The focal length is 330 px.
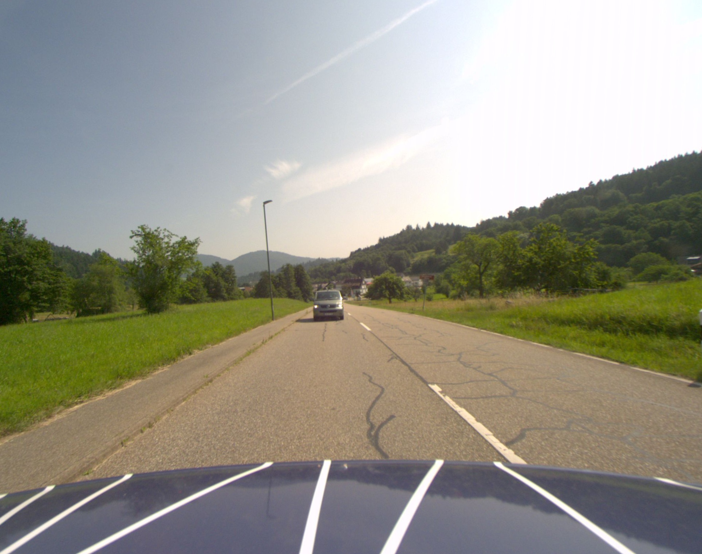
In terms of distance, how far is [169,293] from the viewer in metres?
22.3

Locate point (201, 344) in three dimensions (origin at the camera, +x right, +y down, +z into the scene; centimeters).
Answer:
(-465, 210, 984)

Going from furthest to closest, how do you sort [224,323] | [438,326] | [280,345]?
1. [224,323]
2. [438,326]
3. [280,345]

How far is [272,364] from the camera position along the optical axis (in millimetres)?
7771

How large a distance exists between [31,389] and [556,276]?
142 feet

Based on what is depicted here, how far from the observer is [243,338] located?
1275 centimetres

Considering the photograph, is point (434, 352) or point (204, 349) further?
point (204, 349)

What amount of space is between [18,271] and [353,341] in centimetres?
5547

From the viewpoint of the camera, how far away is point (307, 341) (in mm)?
11604

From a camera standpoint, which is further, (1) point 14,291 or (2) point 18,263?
(2) point 18,263

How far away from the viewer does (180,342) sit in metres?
10.2

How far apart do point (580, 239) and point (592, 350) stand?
104ft

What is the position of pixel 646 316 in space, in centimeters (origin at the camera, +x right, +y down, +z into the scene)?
(714, 98, 854)

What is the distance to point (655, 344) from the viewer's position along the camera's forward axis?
7750mm

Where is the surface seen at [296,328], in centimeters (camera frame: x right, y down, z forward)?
(-281, 265, 1650)

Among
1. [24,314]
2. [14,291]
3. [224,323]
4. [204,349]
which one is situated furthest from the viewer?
[24,314]

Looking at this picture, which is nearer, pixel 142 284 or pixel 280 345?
pixel 280 345

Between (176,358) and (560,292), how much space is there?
36.2 meters

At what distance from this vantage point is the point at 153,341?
10.8 m

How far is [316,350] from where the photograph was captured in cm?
955

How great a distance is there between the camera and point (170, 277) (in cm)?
2131

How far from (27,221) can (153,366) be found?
55116mm

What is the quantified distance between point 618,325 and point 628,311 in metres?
0.50
